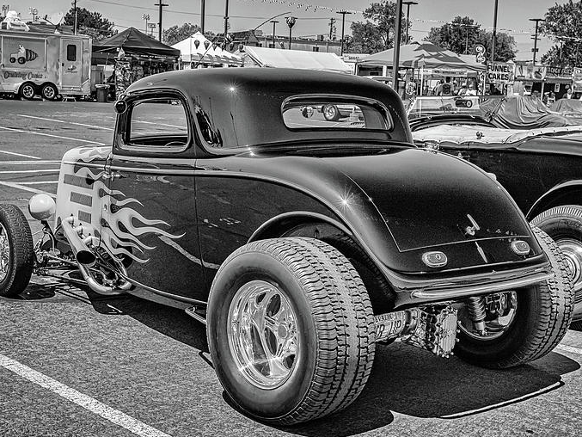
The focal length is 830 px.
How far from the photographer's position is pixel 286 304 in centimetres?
390

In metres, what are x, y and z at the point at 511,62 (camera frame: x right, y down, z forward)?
(13.43, -9.48, 50.13)

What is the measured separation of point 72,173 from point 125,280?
1036 millimetres

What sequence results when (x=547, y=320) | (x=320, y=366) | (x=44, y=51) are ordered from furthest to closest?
1. (x=44, y=51)
2. (x=547, y=320)
3. (x=320, y=366)

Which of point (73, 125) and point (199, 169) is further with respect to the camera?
point (73, 125)

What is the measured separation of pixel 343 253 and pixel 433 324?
584 millimetres

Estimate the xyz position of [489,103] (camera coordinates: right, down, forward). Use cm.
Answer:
(416, -240, 1725)

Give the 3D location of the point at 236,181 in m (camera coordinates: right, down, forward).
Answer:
(-0.29, -0.19, 4.41)

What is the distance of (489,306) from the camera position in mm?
4478

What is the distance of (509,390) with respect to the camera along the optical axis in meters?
4.51

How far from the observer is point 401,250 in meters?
3.83

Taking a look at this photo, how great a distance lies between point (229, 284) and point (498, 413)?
59.6 inches

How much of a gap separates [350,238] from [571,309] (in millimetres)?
1338

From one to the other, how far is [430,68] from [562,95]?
938 inches

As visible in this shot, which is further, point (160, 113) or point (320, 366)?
point (160, 113)

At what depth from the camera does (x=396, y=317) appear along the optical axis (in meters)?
4.07

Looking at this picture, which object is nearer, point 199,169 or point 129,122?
point 199,169

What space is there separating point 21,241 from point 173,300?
1.49m

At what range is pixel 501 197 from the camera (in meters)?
4.41

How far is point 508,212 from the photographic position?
4.35m

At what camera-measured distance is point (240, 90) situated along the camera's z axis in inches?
185

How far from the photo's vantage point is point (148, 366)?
468 cm

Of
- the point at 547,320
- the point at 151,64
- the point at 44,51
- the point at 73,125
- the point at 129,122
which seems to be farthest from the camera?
the point at 151,64
